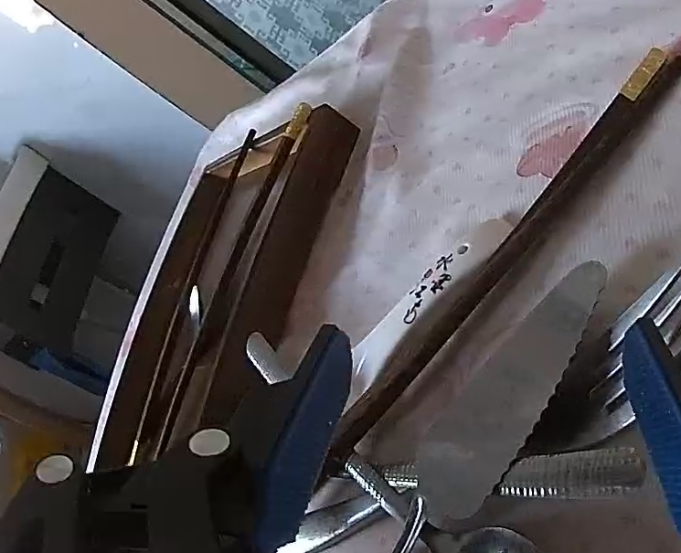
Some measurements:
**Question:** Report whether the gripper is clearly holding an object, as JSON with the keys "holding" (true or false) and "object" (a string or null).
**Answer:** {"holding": false, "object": null}

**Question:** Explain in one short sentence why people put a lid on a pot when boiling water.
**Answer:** A lid traps heat and steam, so the water boils faster.

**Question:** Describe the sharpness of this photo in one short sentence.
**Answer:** The photo is somewhat soft and grainy, though the main objects are still recognisable.

**Question:** Given 62 cm, is the point at x=313, y=80 nearer the camera than that?
**Answer:** yes

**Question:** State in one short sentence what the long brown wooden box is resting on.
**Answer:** The wooden box is resting on a pale cloth with a pink pattern.

**Question:** Which is closer: the point at x=351, y=293, the point at x=618, y=213?
**Answer:** the point at x=618, y=213

